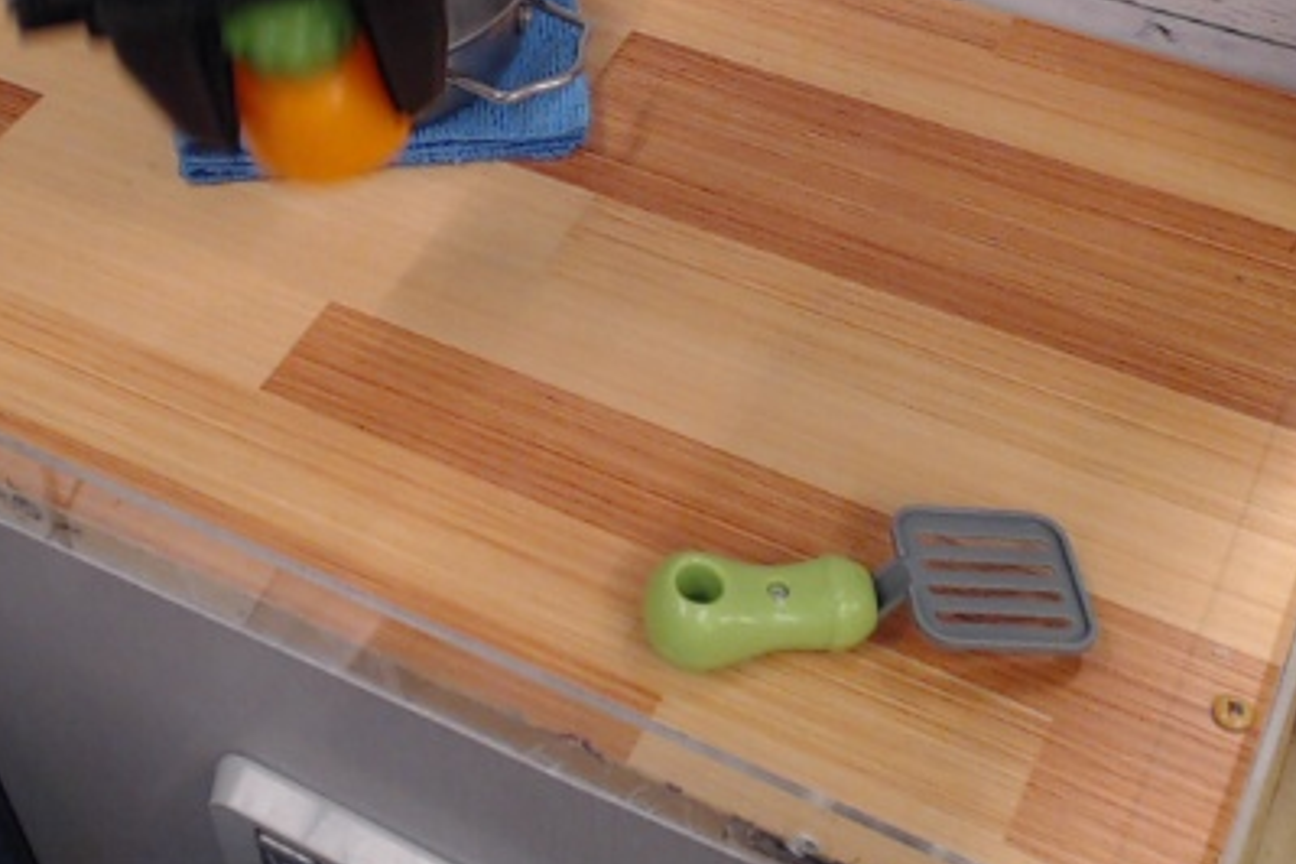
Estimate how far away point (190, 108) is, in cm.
39.4
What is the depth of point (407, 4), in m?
0.38
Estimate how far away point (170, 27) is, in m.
0.37
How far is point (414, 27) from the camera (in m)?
0.38
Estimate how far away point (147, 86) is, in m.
0.39
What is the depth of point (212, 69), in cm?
40.4
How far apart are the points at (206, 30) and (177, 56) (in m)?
0.03
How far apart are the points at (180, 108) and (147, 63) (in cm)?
1.7
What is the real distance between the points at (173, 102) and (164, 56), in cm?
1.5
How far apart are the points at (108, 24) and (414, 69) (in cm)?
6.1
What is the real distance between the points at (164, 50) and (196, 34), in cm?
1.9
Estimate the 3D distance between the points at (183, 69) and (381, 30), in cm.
3.9
